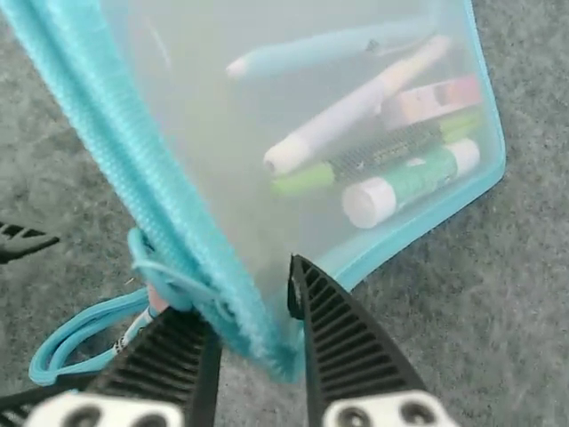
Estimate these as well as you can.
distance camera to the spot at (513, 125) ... 8.9 inches.
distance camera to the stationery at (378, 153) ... 7.8 inches.
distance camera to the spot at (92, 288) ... 7.5 inches.
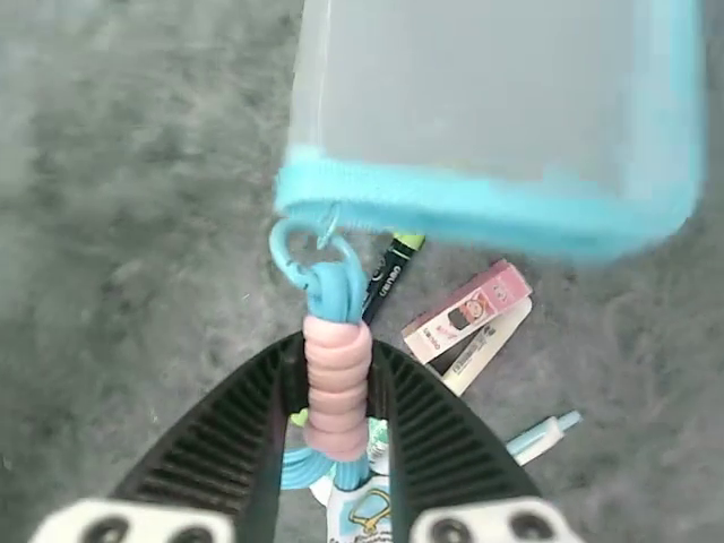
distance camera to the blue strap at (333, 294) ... 4.8 inches.
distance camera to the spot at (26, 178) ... 9.1 inches.
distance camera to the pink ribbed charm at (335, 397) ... 4.9 inches.
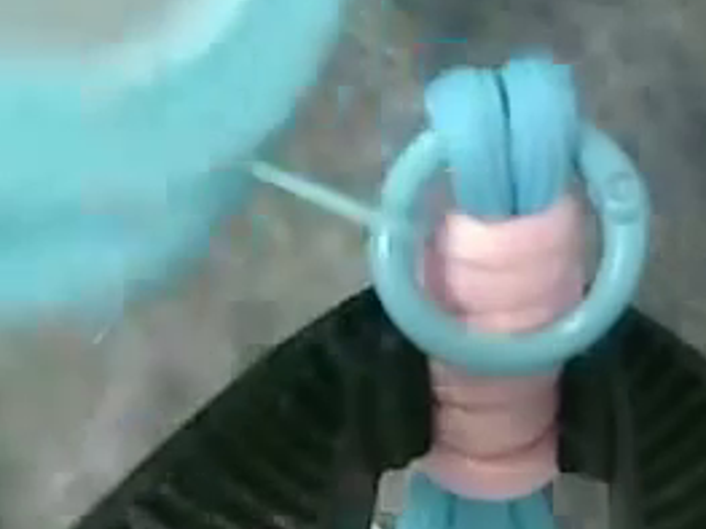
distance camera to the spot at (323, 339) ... 4.8 inches.
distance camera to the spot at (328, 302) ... 7.1 inches.
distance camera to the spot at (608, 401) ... 4.5 inches.
